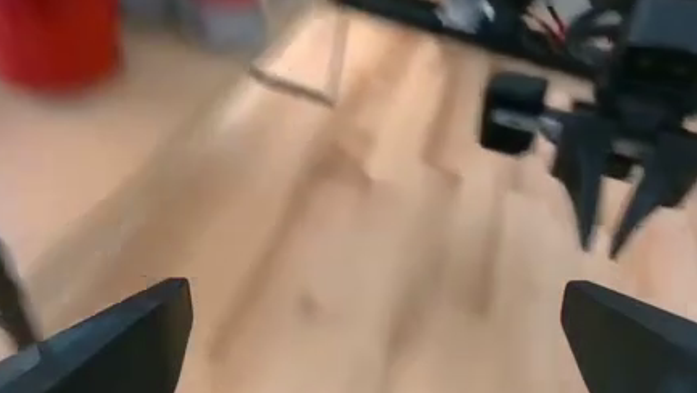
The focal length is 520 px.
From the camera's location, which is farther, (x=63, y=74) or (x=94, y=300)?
(x=94, y=300)

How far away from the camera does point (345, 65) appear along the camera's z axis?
0.62m

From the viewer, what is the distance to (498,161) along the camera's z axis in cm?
53.4

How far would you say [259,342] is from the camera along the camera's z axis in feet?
1.13

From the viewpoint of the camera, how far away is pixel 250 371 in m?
0.33

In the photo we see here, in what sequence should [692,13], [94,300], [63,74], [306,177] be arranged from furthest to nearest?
[306,177] > [94,300] > [692,13] > [63,74]

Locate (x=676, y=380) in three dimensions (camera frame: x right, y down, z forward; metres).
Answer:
(0.049, 0.027, 0.077)

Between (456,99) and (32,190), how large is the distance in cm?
48.6

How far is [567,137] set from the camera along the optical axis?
1.053ft

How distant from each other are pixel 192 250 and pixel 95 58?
0.17 meters

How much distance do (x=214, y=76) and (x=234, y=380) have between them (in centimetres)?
18.6

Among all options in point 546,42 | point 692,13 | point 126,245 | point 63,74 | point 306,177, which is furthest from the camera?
point 546,42

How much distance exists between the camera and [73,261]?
0.20 meters

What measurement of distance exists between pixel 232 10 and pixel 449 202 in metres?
0.27

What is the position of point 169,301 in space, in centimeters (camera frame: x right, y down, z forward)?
(-3.2, 1.9, 9.3)

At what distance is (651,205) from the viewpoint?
0.969 ft

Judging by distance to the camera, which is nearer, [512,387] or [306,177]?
[512,387]

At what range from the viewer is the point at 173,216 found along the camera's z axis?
1.343ft

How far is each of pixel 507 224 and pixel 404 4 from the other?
0.41m

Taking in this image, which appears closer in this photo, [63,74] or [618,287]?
[63,74]

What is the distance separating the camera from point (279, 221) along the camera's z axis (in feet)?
1.39

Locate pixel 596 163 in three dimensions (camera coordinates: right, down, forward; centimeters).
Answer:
(14.5, -1.9, 31.1)

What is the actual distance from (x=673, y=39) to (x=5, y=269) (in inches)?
12.82
